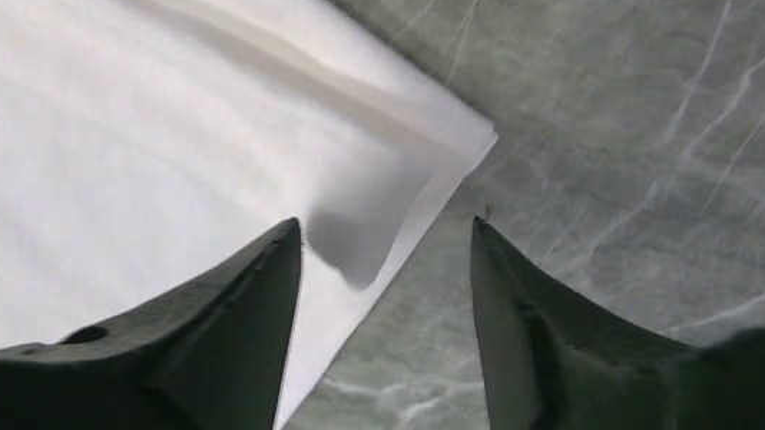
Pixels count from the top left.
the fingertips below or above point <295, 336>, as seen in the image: Above.
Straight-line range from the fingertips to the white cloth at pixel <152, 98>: 9.3 cm.
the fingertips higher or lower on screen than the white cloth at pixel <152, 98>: Lower.
